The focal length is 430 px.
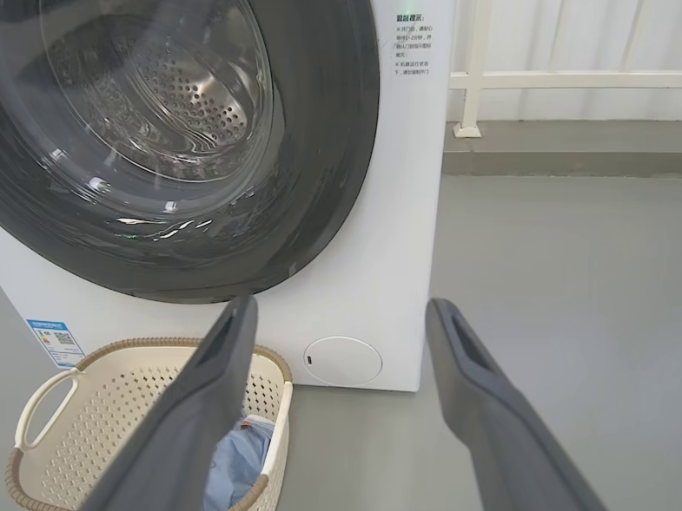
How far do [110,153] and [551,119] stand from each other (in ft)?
4.058

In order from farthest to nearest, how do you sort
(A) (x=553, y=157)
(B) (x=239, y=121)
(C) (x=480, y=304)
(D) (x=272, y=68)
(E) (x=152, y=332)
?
1. (A) (x=553, y=157)
2. (C) (x=480, y=304)
3. (E) (x=152, y=332)
4. (B) (x=239, y=121)
5. (D) (x=272, y=68)

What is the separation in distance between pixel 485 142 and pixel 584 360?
0.694m

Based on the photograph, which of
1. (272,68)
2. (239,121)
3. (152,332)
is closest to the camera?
(272,68)

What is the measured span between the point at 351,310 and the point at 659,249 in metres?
0.727

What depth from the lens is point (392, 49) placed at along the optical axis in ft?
1.133

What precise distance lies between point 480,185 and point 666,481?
30.81 inches

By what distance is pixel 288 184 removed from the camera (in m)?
0.402

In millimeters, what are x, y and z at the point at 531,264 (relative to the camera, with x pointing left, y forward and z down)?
(-374, 862, 17)

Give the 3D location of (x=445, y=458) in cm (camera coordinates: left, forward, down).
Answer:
(-13.0, 55.0, 25.4)

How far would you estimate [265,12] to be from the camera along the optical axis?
0.326 metres

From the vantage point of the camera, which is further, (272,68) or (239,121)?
(239,121)

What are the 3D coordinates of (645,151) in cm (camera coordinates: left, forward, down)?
(-77.8, 109.9, -26.6)

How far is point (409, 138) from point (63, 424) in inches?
20.07

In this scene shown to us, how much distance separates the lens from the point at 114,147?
0.470 metres

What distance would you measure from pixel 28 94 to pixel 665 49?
1380 mm

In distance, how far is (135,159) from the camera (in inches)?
18.77

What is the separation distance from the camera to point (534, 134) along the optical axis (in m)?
1.210

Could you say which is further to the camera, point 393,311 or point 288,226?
point 393,311

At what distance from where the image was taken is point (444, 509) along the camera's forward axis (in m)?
0.501

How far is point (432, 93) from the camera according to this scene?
36.4cm

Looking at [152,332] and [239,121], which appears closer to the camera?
[239,121]

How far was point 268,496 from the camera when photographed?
0.418 meters
